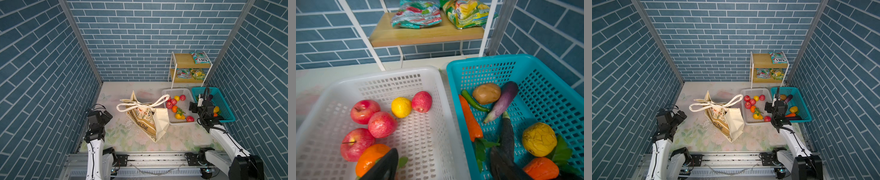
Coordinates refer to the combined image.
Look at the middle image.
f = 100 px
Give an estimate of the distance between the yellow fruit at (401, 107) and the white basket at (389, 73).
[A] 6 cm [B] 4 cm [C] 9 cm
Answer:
C
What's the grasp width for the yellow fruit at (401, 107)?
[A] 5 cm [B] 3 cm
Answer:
A
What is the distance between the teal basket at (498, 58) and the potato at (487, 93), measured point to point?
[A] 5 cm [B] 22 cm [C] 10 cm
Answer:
C
